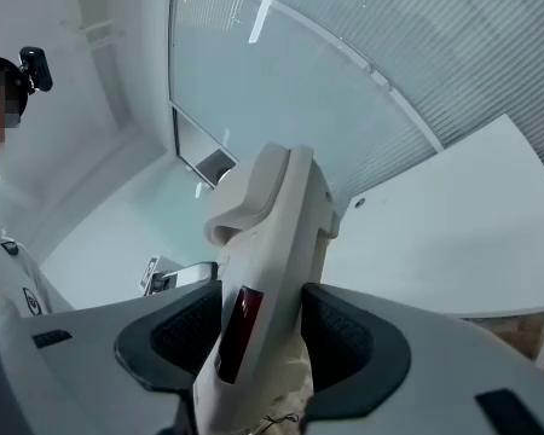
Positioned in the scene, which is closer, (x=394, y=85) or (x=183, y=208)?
(x=394, y=85)

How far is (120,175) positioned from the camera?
181.7 cm

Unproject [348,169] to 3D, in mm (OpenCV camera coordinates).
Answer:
(400, -238, 888)

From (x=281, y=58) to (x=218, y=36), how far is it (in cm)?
40.2

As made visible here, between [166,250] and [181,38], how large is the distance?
192.5cm

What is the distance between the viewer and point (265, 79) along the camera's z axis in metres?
0.746

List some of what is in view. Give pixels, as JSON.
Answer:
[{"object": "table", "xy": [466, 235]}, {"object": "dark red strip", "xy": [238, 334]}]

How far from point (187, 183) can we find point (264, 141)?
1379 mm

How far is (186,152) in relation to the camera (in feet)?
6.663

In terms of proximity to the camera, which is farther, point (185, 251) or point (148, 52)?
point (185, 251)

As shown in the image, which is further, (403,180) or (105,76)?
(105,76)

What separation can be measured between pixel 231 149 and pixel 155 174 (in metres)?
1.248

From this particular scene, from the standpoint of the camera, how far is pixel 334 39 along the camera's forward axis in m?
0.465

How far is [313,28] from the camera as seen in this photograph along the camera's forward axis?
0.463 metres

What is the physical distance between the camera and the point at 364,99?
1.959ft

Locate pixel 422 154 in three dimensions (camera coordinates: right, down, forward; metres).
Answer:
(0.633, -0.241, 0.616)

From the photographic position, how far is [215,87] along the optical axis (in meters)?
0.934

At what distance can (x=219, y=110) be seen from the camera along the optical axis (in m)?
1.071
